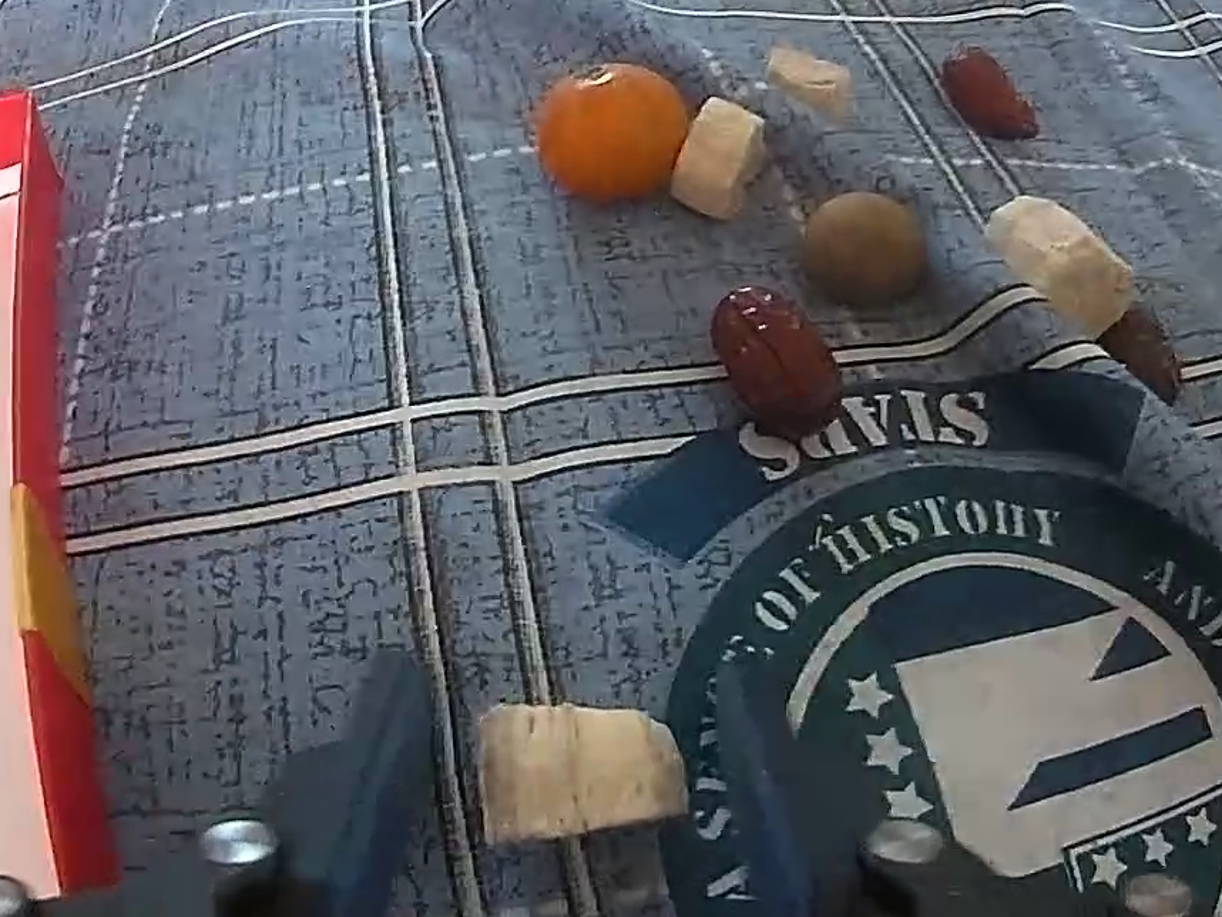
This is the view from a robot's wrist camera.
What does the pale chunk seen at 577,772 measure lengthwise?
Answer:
That's around 1.0 inches.
